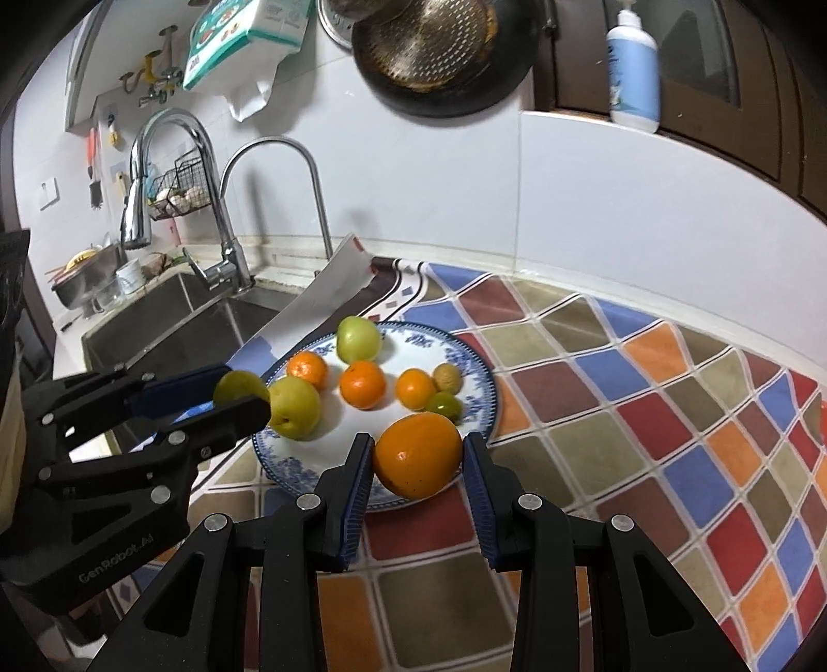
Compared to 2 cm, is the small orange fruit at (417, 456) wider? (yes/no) Yes.
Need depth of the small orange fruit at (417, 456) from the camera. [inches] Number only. 4.3
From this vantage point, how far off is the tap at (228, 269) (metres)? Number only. 0.509
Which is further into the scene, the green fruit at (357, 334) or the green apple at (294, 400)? green fruit
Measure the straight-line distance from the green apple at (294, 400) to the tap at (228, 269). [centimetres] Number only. 43.0
